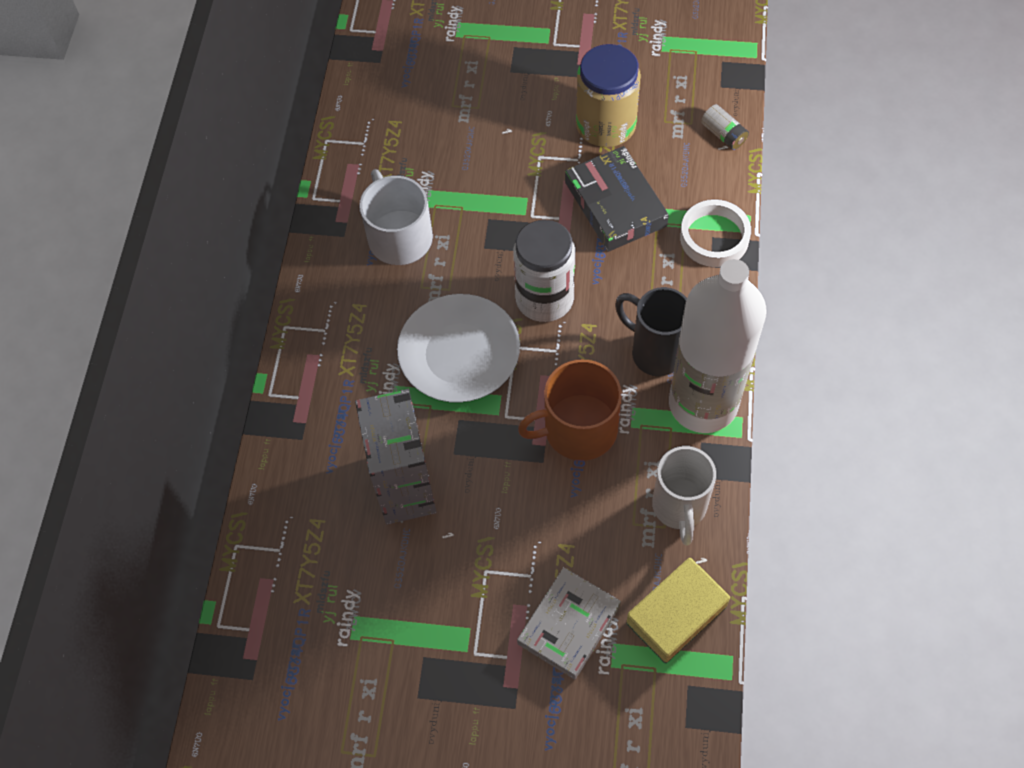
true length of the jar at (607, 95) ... 14 cm
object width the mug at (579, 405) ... 10 cm
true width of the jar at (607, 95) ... 8 cm
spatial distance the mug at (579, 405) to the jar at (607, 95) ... 42 cm
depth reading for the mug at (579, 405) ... 162 cm
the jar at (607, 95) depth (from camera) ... 171 cm
